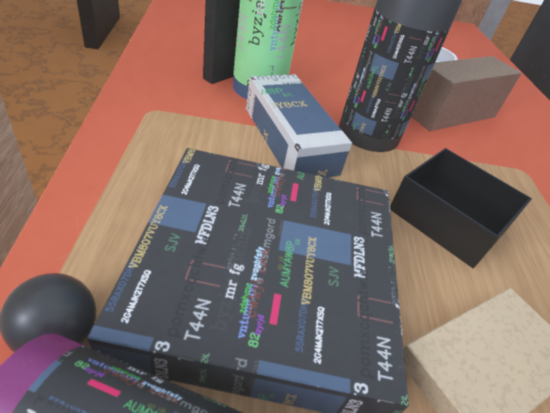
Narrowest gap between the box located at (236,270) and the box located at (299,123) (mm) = 19
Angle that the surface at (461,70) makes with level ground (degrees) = 0
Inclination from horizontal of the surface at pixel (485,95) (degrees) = 90
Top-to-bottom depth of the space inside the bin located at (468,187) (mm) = 34
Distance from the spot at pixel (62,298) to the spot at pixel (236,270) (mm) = 89
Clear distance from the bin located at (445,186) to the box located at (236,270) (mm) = 18
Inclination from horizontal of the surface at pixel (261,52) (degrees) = 90
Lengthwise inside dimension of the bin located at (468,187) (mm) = 75
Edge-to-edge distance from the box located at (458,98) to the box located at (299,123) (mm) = 134
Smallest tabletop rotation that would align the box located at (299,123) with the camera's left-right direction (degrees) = 68
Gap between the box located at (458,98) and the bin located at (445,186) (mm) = 87
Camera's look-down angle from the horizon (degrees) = 43
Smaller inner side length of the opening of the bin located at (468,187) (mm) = 65
